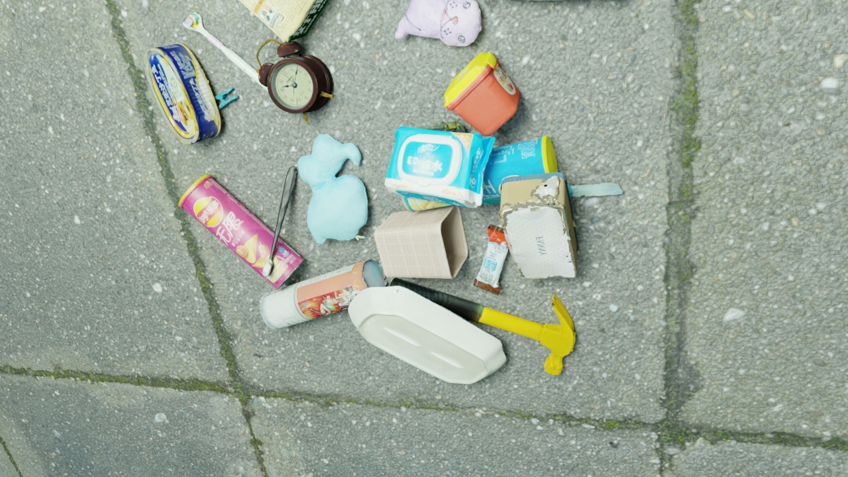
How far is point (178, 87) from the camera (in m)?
0.895
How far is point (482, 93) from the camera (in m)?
0.739
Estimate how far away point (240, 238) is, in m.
0.964
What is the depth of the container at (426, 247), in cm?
90.2
